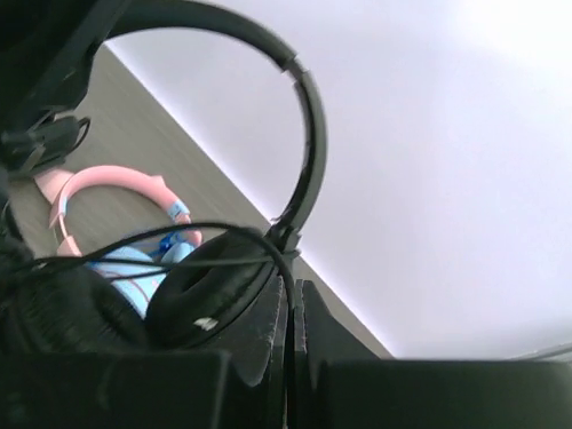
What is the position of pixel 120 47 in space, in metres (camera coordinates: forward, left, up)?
(0.698, 0.252, 0.254)

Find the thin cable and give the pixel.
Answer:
(217, 225)

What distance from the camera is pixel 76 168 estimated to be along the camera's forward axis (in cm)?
54.8

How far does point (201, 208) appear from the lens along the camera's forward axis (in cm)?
67.4

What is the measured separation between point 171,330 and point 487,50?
542mm

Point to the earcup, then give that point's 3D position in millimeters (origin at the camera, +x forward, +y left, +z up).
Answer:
[205, 299], at (190, 34, -36)

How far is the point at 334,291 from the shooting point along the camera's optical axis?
0.838 meters

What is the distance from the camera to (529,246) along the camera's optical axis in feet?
2.233

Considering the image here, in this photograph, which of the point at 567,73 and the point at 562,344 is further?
the point at 562,344

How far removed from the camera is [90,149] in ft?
1.900

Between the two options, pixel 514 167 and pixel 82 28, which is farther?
pixel 514 167

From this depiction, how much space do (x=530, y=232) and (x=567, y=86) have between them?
0.222 m

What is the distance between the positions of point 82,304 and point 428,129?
0.563 metres

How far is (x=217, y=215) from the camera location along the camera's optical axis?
692 mm

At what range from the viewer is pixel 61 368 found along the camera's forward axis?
0.034 meters

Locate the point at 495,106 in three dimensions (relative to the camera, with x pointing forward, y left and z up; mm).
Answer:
(590, -279, 143)

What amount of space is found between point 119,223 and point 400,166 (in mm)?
404

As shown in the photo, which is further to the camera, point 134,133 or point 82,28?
point 134,133

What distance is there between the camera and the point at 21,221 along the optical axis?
18.55 inches
